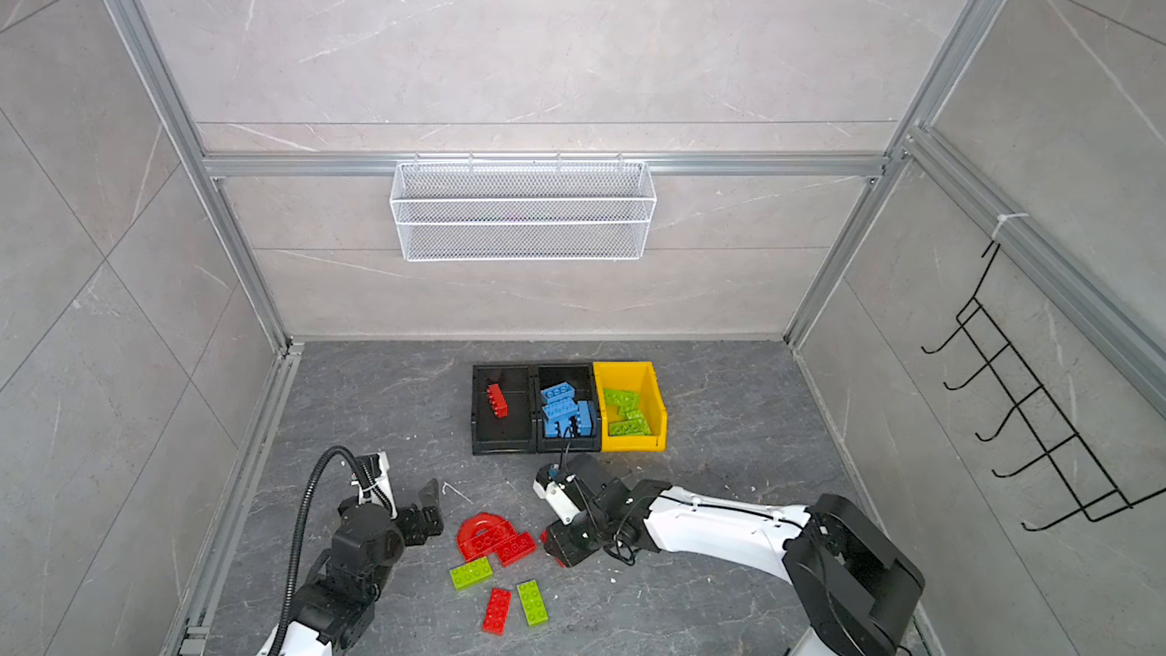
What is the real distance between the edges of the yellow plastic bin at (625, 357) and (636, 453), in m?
0.20
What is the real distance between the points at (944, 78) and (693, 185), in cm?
38.3
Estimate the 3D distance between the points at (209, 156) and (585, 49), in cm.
65.3
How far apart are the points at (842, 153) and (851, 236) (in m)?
0.17
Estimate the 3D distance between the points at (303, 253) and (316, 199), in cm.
14.1
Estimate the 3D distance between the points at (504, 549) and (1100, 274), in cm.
85.1
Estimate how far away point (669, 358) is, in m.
1.20
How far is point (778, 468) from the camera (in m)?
1.02
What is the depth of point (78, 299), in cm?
69.5
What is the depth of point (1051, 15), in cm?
68.3
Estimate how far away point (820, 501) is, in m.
0.51
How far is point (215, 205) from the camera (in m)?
0.97
